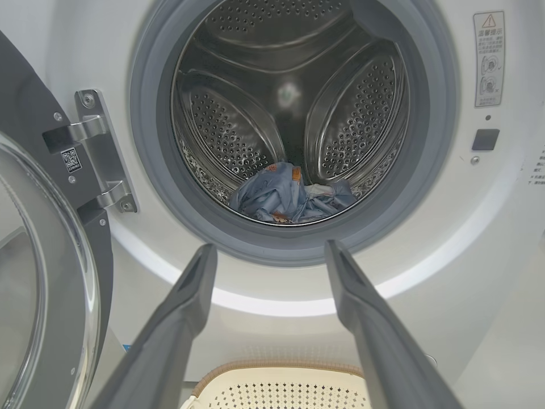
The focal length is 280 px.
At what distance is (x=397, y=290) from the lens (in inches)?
14.14

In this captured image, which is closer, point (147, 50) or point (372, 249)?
point (147, 50)

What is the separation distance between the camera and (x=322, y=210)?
46.9 centimetres

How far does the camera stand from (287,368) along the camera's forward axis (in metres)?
0.427

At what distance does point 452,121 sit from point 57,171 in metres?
0.380

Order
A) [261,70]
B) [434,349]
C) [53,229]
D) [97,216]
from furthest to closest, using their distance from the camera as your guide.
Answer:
[261,70] → [434,349] → [97,216] → [53,229]

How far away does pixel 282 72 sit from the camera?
0.557m

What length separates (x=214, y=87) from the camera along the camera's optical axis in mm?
594

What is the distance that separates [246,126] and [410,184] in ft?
1.307

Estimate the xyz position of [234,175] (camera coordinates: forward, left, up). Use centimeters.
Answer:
(68.6, 9.5, 7.0)

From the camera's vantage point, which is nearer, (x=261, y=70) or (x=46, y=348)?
(x=46, y=348)

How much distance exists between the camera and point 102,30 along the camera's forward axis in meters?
0.239

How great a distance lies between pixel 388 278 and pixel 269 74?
43.6 centimetres

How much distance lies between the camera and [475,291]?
342mm

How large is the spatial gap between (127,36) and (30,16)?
81mm

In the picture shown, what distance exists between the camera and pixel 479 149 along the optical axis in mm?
295

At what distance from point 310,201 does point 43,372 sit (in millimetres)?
392

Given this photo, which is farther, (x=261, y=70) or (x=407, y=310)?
(x=261, y=70)

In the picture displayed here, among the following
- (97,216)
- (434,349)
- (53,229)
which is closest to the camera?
(53,229)

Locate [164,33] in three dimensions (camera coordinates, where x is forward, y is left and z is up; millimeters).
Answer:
(239, 93, 148)

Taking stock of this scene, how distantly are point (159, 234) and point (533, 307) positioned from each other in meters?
1.028

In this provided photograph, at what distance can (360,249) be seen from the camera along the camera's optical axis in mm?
371

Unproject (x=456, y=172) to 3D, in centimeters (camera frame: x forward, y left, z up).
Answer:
(31.3, -20.7, 3.6)
